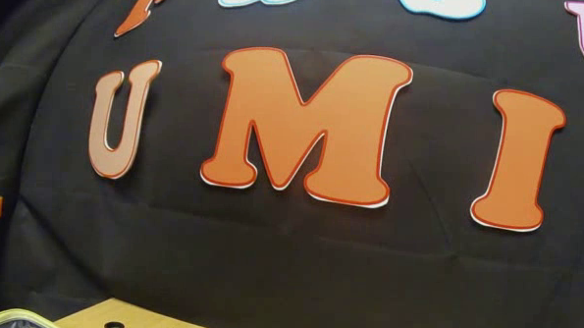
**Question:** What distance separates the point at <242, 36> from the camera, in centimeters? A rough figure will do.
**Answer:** 63 cm

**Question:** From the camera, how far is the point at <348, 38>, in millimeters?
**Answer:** 569 mm

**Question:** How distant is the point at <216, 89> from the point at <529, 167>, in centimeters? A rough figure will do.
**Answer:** 63 cm

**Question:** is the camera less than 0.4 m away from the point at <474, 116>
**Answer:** no

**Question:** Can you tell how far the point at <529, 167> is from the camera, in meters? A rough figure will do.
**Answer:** 0.46 m

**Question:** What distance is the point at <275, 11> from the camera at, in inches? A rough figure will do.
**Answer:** 24 in

